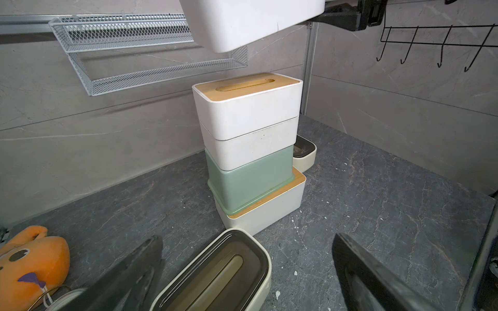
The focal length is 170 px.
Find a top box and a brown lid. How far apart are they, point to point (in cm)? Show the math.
Top box: pixel (241, 105), depth ~ 25.6 cm
Brown lid: pixel (223, 90), depth ~ 28.8 cm
Offset across the image ~ 4.3 cm
Depth offset = 28.8 - 25.6 = 3.2 cm
Distance = sqrt(offset across the image**2 + depth offset**2) = sqrt(4.3**2 + 3.2**2) = 5.4 cm
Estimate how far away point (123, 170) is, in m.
0.598
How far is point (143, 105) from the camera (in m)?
0.554
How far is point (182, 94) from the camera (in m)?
0.609
